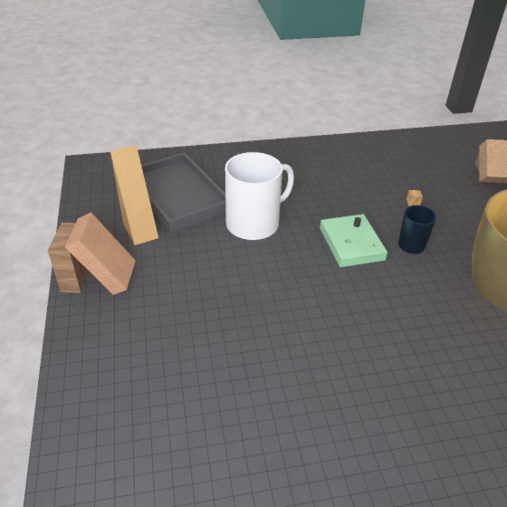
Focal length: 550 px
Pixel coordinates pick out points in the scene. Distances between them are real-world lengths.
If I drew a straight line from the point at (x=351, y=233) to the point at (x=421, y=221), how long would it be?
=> 11.5 cm.
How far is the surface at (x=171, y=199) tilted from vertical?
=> 90°.
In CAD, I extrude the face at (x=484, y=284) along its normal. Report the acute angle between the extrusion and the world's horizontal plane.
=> 13°.
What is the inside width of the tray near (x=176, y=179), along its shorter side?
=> 10.8 cm.
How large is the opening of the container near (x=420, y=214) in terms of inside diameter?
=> 4.7 cm.
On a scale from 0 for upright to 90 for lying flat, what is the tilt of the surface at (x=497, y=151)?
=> 50°.
